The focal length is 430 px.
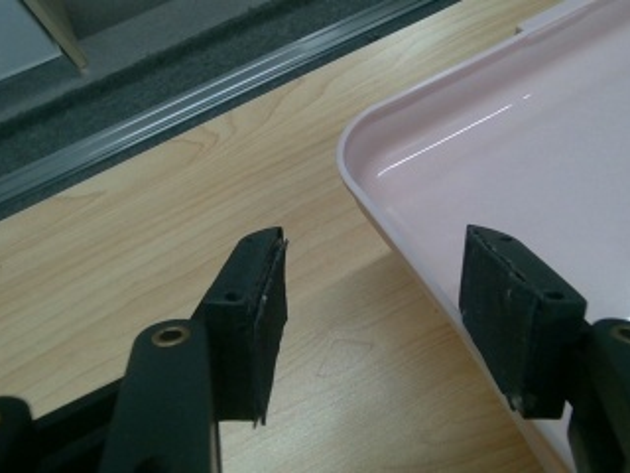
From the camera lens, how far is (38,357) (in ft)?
0.785

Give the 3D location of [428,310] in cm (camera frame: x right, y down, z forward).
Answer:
(5.9, 3.8, 22.0)

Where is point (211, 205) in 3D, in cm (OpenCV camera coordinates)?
(-6.4, -1.9, 26.8)

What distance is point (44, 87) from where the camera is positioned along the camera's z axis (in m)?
1.205

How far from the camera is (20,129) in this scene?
1.176m

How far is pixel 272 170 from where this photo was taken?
10.78 inches

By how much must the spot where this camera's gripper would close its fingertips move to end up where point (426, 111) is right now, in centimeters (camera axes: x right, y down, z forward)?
(3.0, -5.6, 5.3)

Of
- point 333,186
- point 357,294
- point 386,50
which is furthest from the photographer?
point 386,50

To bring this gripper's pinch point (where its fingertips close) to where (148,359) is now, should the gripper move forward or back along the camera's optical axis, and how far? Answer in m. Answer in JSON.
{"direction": "back", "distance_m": 0.050}

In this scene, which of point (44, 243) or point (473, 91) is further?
point (44, 243)

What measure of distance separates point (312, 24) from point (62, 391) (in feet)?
3.892

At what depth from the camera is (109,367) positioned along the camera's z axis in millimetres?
231

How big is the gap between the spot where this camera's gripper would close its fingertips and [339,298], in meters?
0.120

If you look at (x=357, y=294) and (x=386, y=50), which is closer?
(x=357, y=294)

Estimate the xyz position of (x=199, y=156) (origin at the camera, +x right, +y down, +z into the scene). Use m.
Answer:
(-0.076, -0.053, 0.286)

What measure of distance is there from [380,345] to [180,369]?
167 millimetres

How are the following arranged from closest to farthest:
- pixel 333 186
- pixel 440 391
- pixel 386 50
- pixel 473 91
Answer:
pixel 473 91 < pixel 440 391 < pixel 333 186 < pixel 386 50

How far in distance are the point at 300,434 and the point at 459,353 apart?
8.7cm

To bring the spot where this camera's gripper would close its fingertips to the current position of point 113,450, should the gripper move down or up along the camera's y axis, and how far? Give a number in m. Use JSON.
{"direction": "down", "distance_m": 0.017}

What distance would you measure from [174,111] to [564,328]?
3.873 ft

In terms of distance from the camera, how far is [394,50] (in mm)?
306

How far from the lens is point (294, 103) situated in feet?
0.970

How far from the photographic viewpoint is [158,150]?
0.294m

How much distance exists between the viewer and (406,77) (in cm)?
29.3

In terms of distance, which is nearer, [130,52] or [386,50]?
[386,50]

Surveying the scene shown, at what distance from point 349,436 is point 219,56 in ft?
3.896

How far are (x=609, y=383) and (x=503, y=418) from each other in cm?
15.5
